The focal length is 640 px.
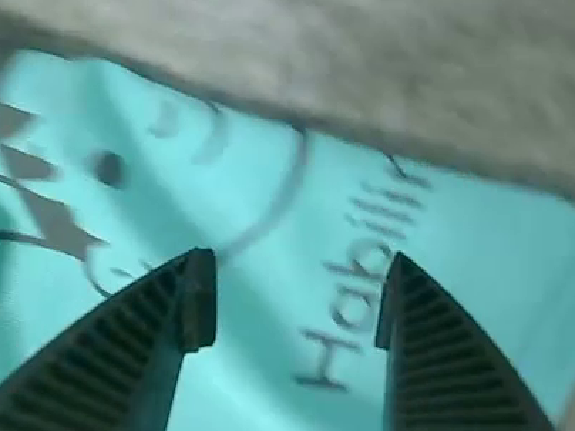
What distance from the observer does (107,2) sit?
168 millimetres

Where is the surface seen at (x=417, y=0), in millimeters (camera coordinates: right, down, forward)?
(35, -58, 171)

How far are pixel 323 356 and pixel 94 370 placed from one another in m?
0.111

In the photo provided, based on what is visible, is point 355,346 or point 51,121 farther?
point 355,346

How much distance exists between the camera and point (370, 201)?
186 mm

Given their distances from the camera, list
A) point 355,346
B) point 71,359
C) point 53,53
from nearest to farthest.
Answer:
point 71,359, point 53,53, point 355,346

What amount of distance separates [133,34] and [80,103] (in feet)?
0.078

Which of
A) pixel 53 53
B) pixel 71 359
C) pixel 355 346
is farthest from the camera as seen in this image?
pixel 355 346

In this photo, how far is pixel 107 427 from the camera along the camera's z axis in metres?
0.087

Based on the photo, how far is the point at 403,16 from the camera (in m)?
0.172

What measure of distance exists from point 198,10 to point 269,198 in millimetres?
55

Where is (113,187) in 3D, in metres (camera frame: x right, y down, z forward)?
(-0.049, -0.008, 0.178)

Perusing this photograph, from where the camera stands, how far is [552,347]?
20.0 cm

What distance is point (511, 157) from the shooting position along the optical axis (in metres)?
0.186

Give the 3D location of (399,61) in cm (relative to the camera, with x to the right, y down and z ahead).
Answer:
(3.1, -4.3, 17.6)

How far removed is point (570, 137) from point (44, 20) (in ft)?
0.491

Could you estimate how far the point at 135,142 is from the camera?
178mm

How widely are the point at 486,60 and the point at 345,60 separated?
0.039 metres

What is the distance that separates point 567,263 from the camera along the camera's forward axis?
0.193 m

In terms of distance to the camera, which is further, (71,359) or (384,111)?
(384,111)

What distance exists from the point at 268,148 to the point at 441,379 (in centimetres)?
9.7

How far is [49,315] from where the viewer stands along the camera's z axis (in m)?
0.191

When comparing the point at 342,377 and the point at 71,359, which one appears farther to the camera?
the point at 342,377
